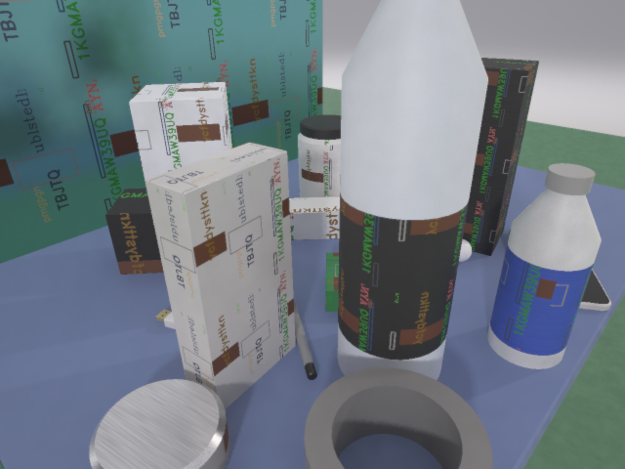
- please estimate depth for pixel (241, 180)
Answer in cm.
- It's 29.0cm away.
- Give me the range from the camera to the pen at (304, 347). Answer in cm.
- 39.3cm, roughly.
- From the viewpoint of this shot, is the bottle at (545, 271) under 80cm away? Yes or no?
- yes
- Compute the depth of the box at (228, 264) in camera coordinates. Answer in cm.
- 30.2cm from the camera.
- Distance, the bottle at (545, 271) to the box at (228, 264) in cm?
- About 23.1cm.
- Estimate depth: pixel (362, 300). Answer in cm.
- The depth is 32.1cm.
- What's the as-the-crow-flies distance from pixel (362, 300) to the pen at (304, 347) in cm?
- Roughly 9.7cm in a straight line.
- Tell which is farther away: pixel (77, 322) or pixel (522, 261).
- Pixel (77, 322) is deeper.
